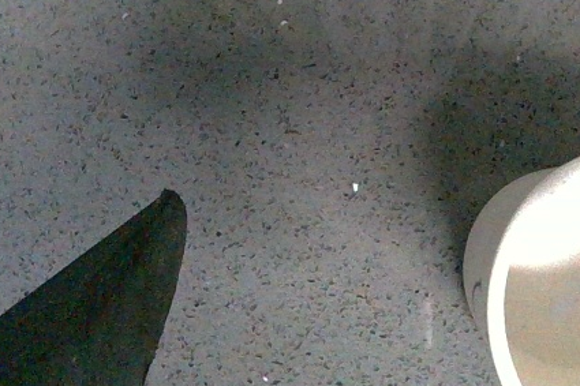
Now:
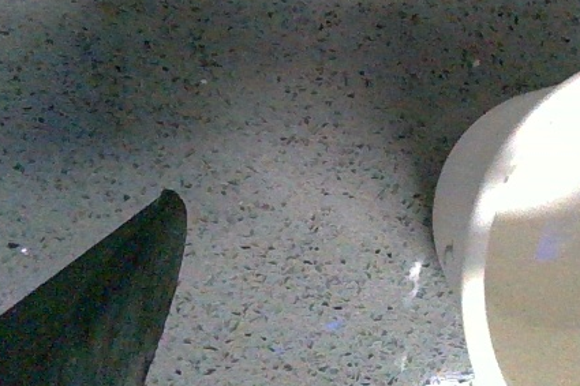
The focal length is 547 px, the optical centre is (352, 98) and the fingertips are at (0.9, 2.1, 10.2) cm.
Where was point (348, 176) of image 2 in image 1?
[396, 228]
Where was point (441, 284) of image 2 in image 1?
[468, 322]
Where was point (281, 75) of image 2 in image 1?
[347, 144]
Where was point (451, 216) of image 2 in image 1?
[480, 258]
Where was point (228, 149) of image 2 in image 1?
[302, 200]
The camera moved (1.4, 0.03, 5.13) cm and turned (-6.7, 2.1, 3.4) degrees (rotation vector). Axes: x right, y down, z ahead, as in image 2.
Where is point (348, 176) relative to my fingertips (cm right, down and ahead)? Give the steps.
Same point in image 1: (396, 228)
Lens distortion: small
With the camera's turn undone = (396, 228) rotated by (6.7, -2.1, -3.4) degrees = (381, 160)
Parallax in x = 381 − 348 = 33 px
Pixels from centre = 381 − 352 = 29 px
Depth = (focal length × move right − pixels from centre × move ahead) / parallax = (547 × 1.4 − 29 × 5.13) / 33 = (765.8 − 148.77) / 33 = 617.03 / 33 = 18.7 cm
Right of the camera = (x − centre x) × depth / focal length = (348 − 352) × 18.7 / 547 = -0.1 cm
Down from the camera = (y − centre y) × depth / focal length = (176 − 98) × 18.7 / 547 = 2.7 cm
Offset = (right, down, depth) − fingertips = (-0.1, 2.7, 18.7) − (0.9, 2.1, 10.2) = (-1.0, 0.6, 8.5) cm
Is that point where the fingertips would close? no
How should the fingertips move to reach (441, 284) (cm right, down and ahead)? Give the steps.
Same point in image 1: (468, 322)
Lens distortion: small
With the camera's turn undone = (468, 322) rotated by (6.7, -2.1, -3.4) degrees = (454, 243)
Parallax in y = 243 − 284 = -41 px
Pixels from centre = 243 − 98 = 145 px
Depth = (focal length × move down − pixels from centre × move ahead) / parallax = (547 × 0.03 − 145 × 5.13) / (-41) = (16.41 − 743.85) / (-41) = -727.44 / (-41) = 17.7 cm
Right of the camera = (x − centre x) × depth / focal length = (441 − 352) × 17.7 / 547 = 2.9 cm
Down from the camera = (y − centre y) × depth / focal length = (284 − 98) × 17.7 / 547 = 6.0 cm
Offset = (right, down, depth) − fingertips = (2.9, 6.0, 17.7) − (0.9, 2.1, 10.2) = (2.0, 3.9, 7.5) cm
Is that point where the fingertips would close? no
